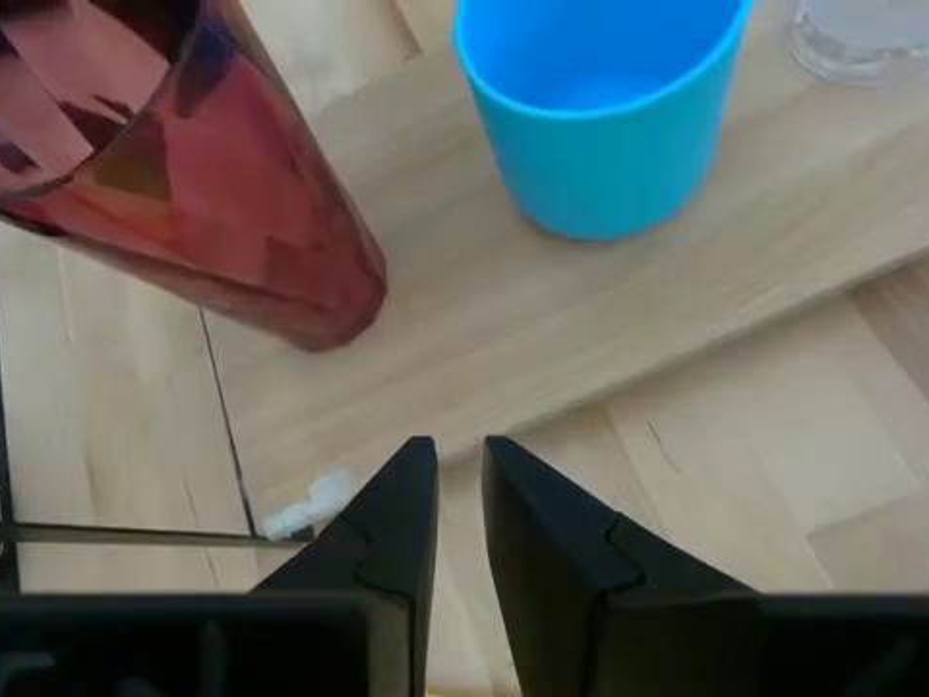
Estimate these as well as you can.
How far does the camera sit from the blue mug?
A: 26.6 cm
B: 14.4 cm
A
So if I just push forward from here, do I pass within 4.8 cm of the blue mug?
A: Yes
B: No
B
